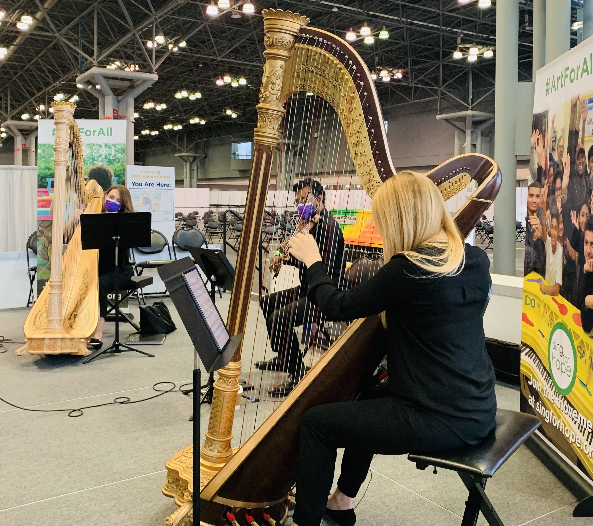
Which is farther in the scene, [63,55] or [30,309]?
[63,55]

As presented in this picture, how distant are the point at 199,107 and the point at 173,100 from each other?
1032 mm

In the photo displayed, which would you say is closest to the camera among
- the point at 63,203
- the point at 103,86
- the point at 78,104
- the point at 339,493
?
the point at 339,493

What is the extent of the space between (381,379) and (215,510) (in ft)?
4.88

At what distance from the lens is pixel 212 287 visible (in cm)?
312

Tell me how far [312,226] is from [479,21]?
10600 millimetres

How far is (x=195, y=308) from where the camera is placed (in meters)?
1.46

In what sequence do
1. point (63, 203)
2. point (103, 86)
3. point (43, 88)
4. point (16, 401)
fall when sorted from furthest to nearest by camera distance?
point (43, 88) > point (103, 86) > point (63, 203) > point (16, 401)

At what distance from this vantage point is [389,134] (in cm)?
1792

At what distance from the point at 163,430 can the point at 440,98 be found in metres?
14.4

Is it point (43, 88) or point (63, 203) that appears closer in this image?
point (63, 203)

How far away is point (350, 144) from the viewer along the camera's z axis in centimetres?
178

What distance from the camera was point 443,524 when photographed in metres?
1.99

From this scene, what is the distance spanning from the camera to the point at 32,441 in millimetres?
2691

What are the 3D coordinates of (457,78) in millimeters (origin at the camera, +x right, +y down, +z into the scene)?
(4481, -5110, 15930)

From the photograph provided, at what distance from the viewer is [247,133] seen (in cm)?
2302

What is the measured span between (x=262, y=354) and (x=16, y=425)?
1939 millimetres

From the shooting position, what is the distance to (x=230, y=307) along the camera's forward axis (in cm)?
187

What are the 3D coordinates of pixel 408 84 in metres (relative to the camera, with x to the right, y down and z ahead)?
(2.93, -4.67, 15.05)

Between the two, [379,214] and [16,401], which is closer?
[379,214]

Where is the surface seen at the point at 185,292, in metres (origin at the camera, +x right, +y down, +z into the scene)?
(-0.28, 0.08, 1.47)

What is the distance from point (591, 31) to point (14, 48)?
41.0 ft

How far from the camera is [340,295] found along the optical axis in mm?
1602
